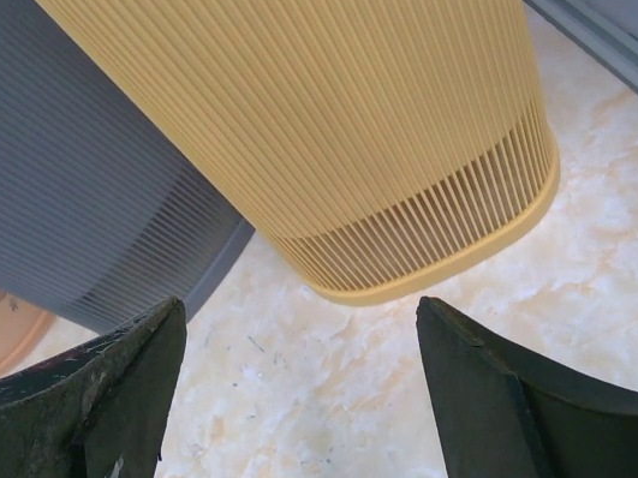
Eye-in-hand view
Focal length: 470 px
How far is the surface at <549, 149> from where the picture was taken? Answer in a sentence.
The surface at <549, 149> sits about 33.8 cm away.
Give me the depth of the surface at <245, 383>. Answer in a sentence.
The surface at <245, 383> sits about 40.4 cm away.
Is the surface at <207, 350> nearer the camera than the surface at <528, 444>, or is it the reverse? Tell me briefly.
The surface at <528, 444>, by the look of it.
From the camera's point of view, is the surface at <174, 263> more than 100 cm away?
no
Compute the depth of the surface at <268, 177> in camera coordinates. Answer in a sentence.
That's 26.3 cm.
